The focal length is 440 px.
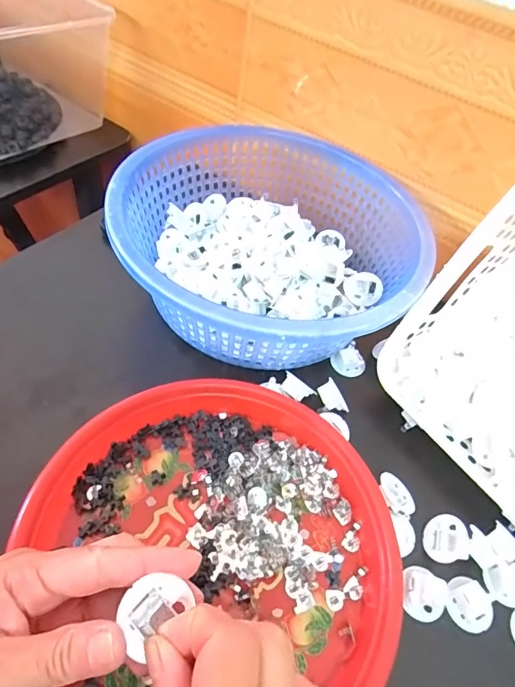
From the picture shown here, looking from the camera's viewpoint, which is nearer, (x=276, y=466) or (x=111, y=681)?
(x=111, y=681)

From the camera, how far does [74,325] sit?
0.416 metres

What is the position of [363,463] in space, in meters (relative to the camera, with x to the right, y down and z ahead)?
(0.082, 0.092, 0.338)

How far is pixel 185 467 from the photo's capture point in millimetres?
333

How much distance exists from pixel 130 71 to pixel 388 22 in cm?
33.6

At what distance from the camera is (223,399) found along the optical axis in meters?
0.358

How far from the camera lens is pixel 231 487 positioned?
32.2 centimetres

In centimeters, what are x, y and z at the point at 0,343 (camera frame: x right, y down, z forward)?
(-22.4, 0.0, 38.2)

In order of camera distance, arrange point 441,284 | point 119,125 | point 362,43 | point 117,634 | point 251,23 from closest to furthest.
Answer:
point 117,634
point 441,284
point 362,43
point 251,23
point 119,125

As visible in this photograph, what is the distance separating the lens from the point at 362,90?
1.413 ft

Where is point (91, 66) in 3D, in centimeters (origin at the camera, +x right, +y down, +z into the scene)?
(-25.5, -42.6, 67.4)

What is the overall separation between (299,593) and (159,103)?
553mm

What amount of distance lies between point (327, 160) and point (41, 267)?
1.051 feet

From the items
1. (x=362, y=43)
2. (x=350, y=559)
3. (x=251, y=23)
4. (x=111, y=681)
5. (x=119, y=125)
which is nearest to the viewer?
(x=111, y=681)

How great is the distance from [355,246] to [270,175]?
124 millimetres

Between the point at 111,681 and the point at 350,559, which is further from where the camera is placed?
the point at 350,559

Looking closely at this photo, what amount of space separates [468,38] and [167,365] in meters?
0.372

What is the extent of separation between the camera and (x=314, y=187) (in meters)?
0.496

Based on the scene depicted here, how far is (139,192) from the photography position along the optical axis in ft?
1.328

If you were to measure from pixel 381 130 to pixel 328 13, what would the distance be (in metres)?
0.113

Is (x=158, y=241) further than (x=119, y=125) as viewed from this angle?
No

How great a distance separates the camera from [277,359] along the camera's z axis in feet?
1.201

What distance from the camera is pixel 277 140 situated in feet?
1.553
